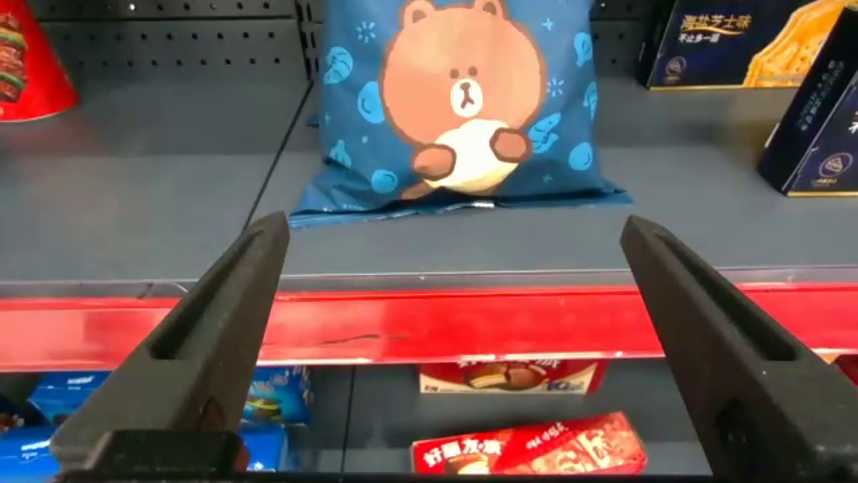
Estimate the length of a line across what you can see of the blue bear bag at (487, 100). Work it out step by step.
True size: about 17.0 cm
Edges: (319, 113), (597, 92)
Size in pixels = sqrt((597 - 319)^2 + (113 - 92)^2) = 279 px
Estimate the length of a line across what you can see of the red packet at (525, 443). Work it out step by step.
True size: about 25.8 cm
Edges: (414, 443), (640, 443)
Size in pixels = 640 - 414 = 226 px
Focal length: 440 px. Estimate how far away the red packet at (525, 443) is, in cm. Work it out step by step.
Distance = focal length * true size / size in pixels = 440 * 25.8 / 226 = 50.2 cm
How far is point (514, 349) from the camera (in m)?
0.249
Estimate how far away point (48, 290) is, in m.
0.238
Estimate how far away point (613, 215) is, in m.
0.284
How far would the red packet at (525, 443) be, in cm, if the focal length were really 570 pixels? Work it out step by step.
Distance = focal length * true size / size in pixels = 570 * 25.8 / 226 = 65.1 cm
